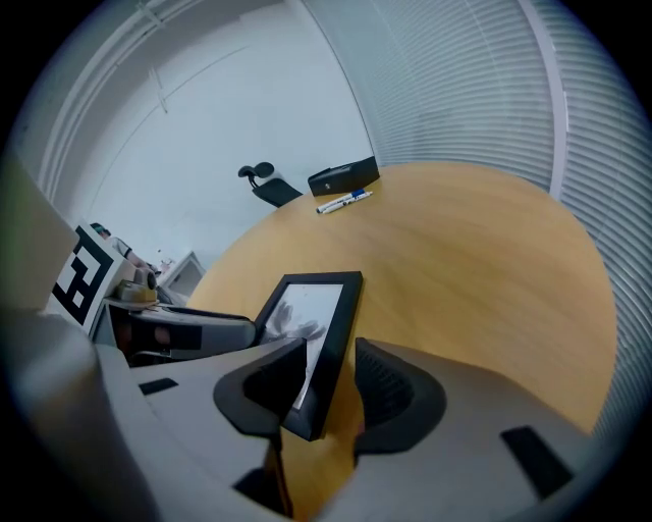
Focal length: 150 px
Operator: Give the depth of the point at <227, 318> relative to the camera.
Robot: Roughly 12.5 cm.
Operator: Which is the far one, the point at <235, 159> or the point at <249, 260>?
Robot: The point at <235, 159> is further.
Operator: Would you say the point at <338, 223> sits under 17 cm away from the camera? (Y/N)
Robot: N
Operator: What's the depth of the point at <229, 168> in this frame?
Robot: The camera is 116.2 cm from the point at <229, 168>.
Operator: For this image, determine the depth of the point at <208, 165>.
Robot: It's 109.4 cm away.
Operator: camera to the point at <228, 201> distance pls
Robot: Approximately 131.1 cm.
